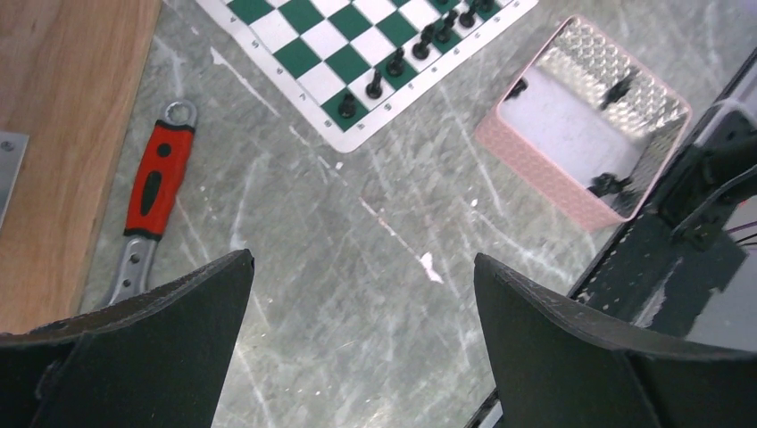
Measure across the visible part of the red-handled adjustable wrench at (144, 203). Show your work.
Real size ≈ 3.3 cm
Edges: (130, 199), (169, 212)
Apparent size = sqrt((169 - 130)^2 + (212 - 199)^2) = 41 px
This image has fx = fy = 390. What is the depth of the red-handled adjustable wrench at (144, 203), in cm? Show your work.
Distance from the camera = focal length * real size / apparent size = 390 * 3.3 / 41 = 31.4 cm
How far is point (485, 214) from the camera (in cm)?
39.7
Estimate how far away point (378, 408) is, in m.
0.337
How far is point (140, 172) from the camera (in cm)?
33.3
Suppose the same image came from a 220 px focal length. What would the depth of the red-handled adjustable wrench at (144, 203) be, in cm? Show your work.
Distance from the camera = focal length * real size / apparent size = 220 * 3.3 / 41 = 17.7 cm
